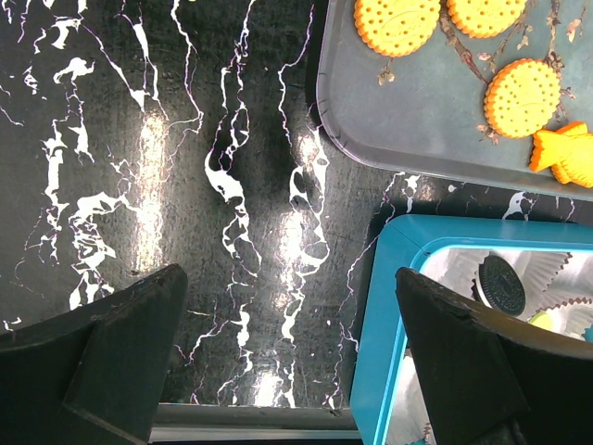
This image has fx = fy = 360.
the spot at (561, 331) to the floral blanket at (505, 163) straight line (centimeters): Floral blanket not found
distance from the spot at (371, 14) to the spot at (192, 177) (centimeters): 14.0
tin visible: Yep
